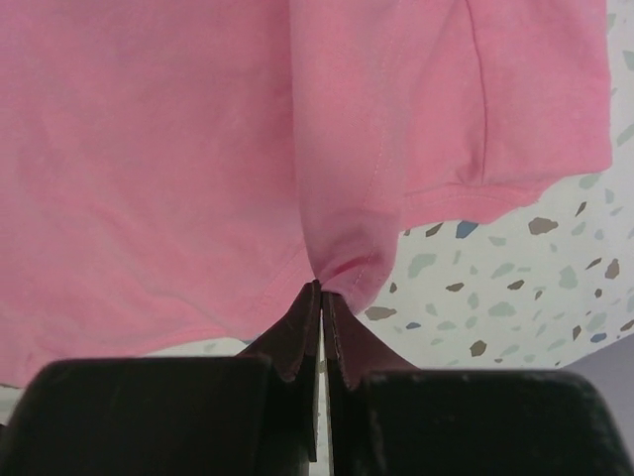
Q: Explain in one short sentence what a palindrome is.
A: A palindrome is a word or phrase that reads the same forwards and backwards.
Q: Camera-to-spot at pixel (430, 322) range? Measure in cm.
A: ~28 cm.
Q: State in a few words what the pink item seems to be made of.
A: Soft woven or knit fabric
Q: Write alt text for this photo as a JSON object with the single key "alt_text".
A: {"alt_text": "A dark two-fingered gripper at a fold of pink cloth spread over a white surface with a speckled stone-like pattern."}
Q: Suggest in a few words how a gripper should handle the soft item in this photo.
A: Pinch a fold and lift gently
